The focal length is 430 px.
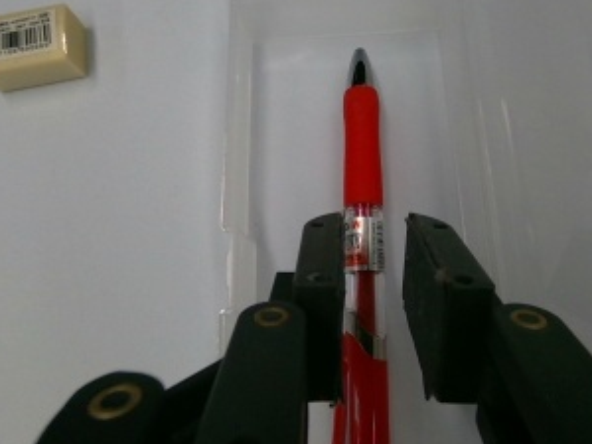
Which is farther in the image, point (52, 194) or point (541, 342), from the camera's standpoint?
point (52, 194)

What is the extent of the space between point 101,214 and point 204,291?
1.75 inches

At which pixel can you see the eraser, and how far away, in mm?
(30, 46), 151 mm

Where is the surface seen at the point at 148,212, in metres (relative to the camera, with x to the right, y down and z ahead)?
(-0.048, -0.003, 0.144)

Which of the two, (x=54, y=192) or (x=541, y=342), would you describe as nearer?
(x=541, y=342)

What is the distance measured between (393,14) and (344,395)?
5.04 inches

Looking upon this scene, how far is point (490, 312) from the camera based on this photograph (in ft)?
0.218

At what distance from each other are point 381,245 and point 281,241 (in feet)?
0.142

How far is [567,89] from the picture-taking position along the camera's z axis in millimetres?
134

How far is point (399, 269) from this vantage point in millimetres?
110

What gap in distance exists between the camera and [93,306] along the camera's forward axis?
0.139 metres

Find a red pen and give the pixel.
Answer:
[362,137]

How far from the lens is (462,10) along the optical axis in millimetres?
146

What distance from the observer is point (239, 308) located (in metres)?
0.132

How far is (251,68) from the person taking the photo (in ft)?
0.499

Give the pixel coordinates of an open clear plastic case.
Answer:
(506, 129)

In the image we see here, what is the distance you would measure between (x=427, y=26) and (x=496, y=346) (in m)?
0.123

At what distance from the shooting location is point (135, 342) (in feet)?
0.441

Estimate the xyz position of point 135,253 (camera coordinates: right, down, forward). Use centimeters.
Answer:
(-5.1, 1.0, 14.1)

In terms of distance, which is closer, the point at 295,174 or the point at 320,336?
the point at 320,336
